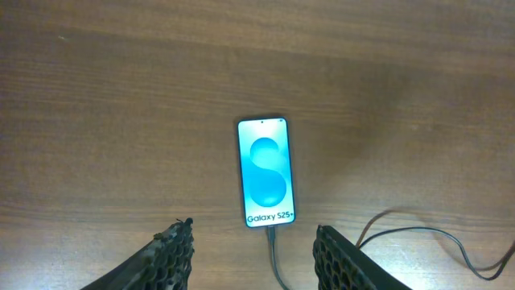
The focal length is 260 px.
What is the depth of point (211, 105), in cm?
38.7
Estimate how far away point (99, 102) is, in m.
0.36
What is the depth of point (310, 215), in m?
0.40
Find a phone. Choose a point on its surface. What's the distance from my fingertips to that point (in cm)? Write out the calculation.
Where the fingertips would meet: at (255, 237), depth ≈ 9.5 cm
Phone: at (263, 140), depth ≈ 38.8 cm
Forward = object depth − fingertip depth = 38.8 − 9.5 = 29.3 cm
Right of the fingertips ≈ 0.9 cm
Down from the fingertips ≈ -4.1 cm
Total distance = √(forward² + right² + down²) = √(29.3² + 0.9² + (-4.1)²) = 29.6 cm
